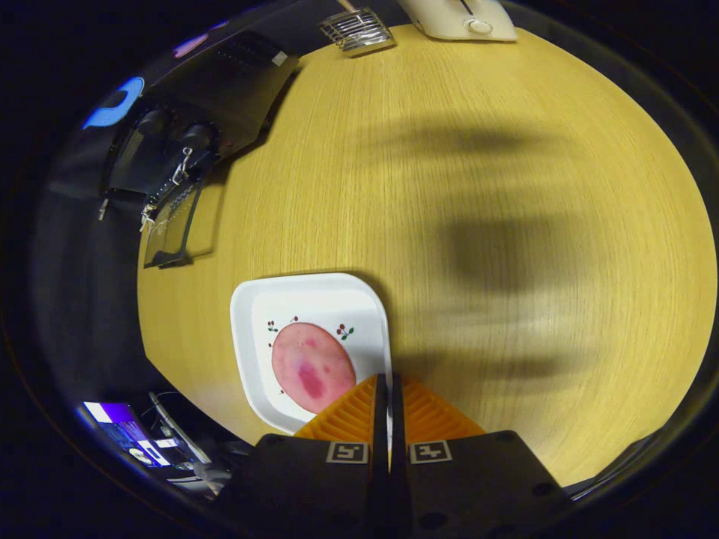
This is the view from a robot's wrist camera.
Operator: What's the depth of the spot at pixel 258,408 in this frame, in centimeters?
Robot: 19.5 centimeters
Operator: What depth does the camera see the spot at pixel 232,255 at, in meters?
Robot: 0.243 meters
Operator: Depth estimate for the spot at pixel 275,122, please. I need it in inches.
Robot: 8.9 inches
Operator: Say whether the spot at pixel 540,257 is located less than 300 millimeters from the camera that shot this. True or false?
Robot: True
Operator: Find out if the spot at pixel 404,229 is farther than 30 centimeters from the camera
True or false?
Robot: False
